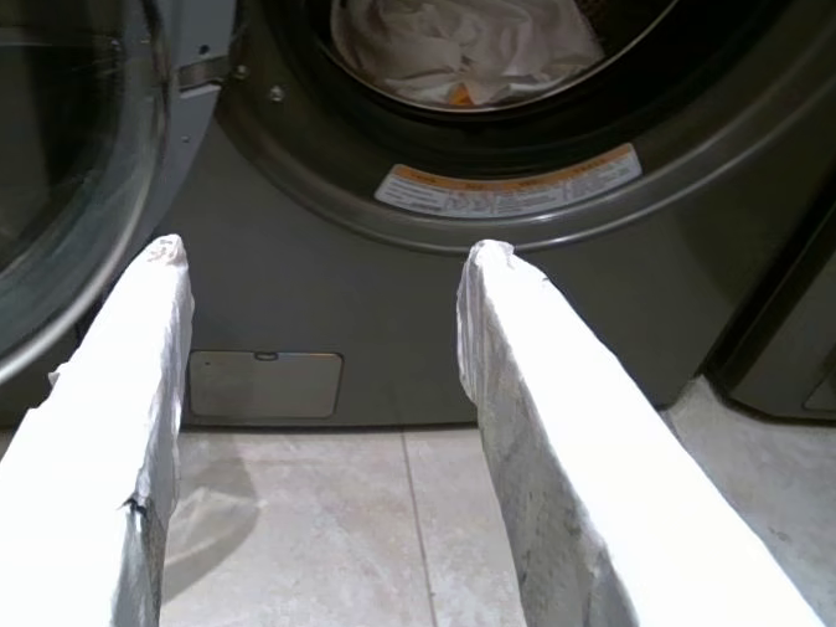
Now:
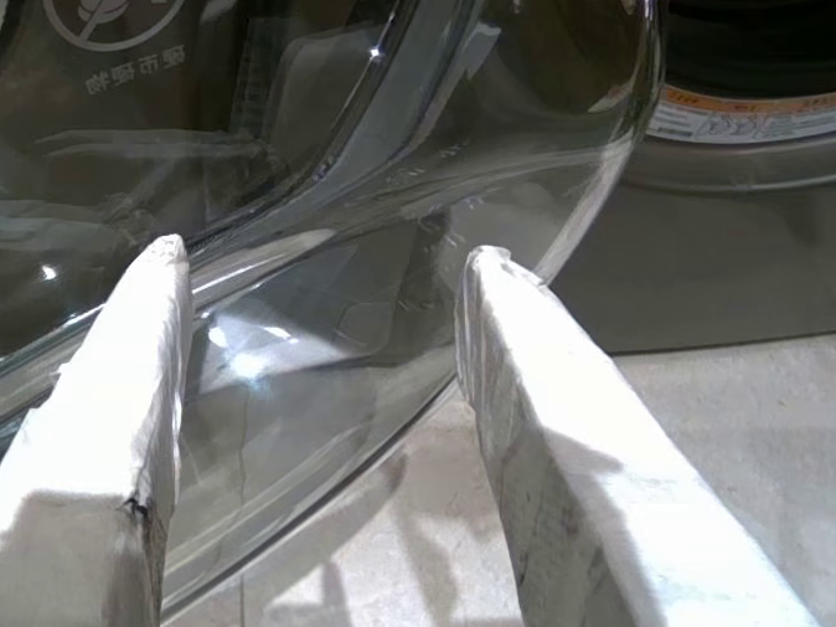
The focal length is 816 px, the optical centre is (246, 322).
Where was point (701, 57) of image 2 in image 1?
[435, 150]
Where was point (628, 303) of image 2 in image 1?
[437, 367]
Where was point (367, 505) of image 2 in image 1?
[220, 550]
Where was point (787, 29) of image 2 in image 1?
[504, 133]
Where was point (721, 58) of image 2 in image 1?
[451, 151]
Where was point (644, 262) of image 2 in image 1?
[434, 323]
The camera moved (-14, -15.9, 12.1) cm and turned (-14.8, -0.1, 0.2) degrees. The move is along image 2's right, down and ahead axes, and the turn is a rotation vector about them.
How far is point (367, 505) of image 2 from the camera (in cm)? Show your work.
Same point in image 1: (220, 550)
Lens distortion: small
With the camera's turn undone = (220, 550) rotated by (14.8, 0.1, -0.2) degrees = (223, 334)
Shift in y = 334 - 505 = -171 px
Pixels from centre = 334 - 322 = 12 px
Depth = (focal length * move down - pixels from centre * move ahead) / shift = (816 * (-15.9) - 12 * 12.1) / (-171) = (-12974.4 - 145.2) / (-171) = -13119.6 / (-171) = 76.7 cm
